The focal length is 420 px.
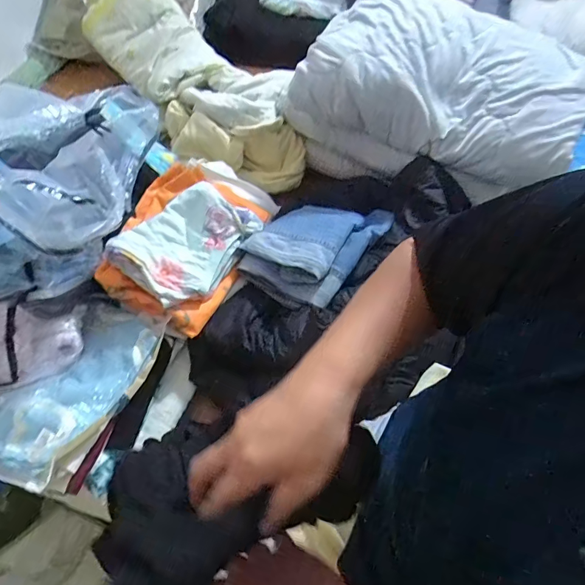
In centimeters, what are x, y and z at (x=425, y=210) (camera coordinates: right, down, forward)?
(23.3, -14.4, 73.3)

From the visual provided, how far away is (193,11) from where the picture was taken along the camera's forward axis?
3.879 ft

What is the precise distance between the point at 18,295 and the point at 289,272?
38.1cm

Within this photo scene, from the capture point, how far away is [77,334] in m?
0.619

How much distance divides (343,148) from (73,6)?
870mm

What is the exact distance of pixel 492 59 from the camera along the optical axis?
30.71 inches

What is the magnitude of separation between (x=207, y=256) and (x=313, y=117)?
1.186 feet

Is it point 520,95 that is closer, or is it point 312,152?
point 520,95

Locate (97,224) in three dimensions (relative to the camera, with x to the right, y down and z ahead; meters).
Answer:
(-0.227, -0.080, 0.489)

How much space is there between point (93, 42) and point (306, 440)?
124.5cm

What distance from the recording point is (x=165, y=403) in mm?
662

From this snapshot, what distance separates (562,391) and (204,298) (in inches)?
19.37

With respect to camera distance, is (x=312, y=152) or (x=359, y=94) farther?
(x=312, y=152)

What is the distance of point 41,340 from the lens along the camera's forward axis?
0.596 meters

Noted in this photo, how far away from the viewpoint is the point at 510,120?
72.1 centimetres

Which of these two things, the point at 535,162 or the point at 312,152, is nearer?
the point at 535,162

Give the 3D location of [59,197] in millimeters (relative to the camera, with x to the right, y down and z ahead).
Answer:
(-250, -102, 450)

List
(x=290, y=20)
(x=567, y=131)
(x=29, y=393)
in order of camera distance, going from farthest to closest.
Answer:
(x=290, y=20), (x=567, y=131), (x=29, y=393)

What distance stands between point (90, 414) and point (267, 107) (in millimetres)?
694

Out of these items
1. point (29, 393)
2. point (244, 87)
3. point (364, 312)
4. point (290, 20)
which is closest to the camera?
point (364, 312)

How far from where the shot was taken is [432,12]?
0.800 metres

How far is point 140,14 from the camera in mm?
1057

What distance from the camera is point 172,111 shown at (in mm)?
902
